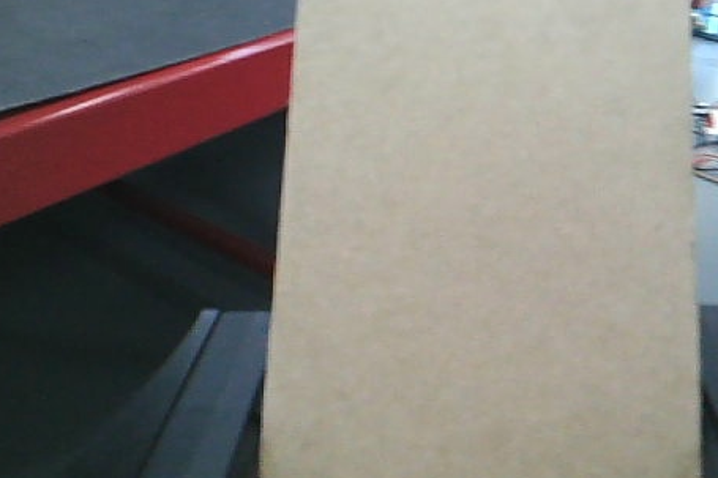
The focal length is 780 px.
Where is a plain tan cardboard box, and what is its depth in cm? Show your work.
Position in the image: (488, 174)
Edges: (284, 171), (691, 171)
Span in pixels = 691 − 284 = 407 px
Actual span ≈ 4.5 cm
Distance from the camera = focal length × actual span ÷ span in pixels = 780 × 4.5 ÷ 407 = 8.6 cm
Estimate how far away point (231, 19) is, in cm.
88.7
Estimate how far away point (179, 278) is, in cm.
183.5
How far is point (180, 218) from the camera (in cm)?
201.4
